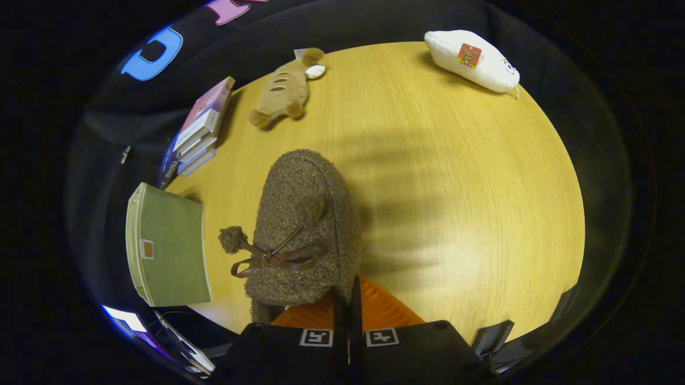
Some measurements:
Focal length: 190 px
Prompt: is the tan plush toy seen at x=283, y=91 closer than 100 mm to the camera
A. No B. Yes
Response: A

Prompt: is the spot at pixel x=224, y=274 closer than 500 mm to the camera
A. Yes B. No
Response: A

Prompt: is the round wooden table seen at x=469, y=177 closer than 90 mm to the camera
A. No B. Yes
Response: A

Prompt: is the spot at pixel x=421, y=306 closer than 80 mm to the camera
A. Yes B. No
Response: B

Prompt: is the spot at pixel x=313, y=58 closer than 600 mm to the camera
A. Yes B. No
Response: A

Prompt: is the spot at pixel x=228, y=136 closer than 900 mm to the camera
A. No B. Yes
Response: B

